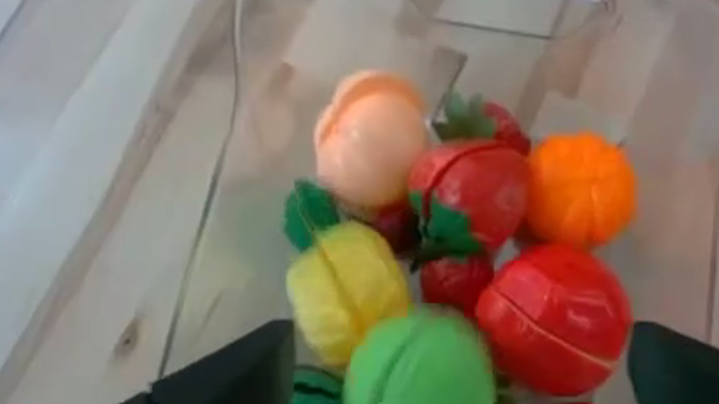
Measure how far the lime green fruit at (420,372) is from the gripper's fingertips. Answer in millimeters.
79 mm.
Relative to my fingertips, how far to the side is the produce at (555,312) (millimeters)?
Right: 41 mm.
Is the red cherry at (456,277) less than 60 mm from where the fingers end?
No.
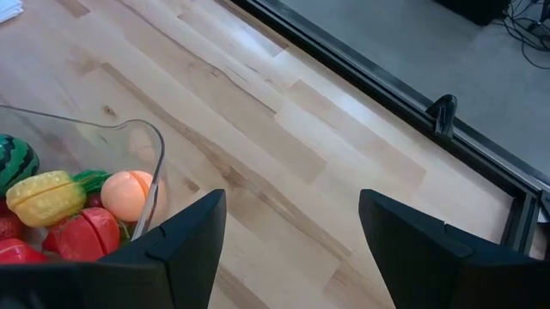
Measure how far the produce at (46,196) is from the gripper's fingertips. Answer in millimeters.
252 mm.
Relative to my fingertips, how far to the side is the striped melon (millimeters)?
Left: 244 mm.
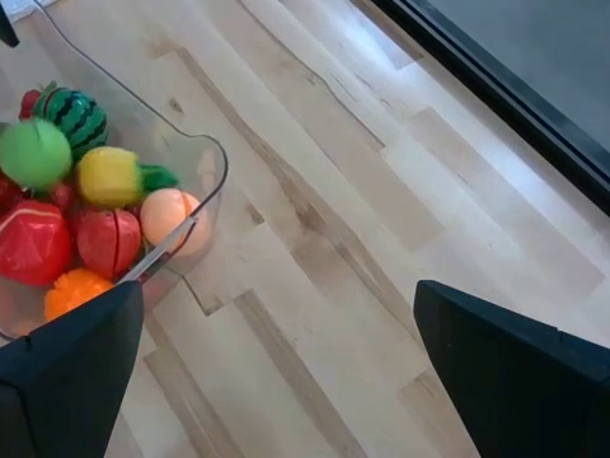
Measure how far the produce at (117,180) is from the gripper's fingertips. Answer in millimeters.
256 mm.
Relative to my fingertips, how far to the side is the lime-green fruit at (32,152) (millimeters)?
Left: 174 mm.
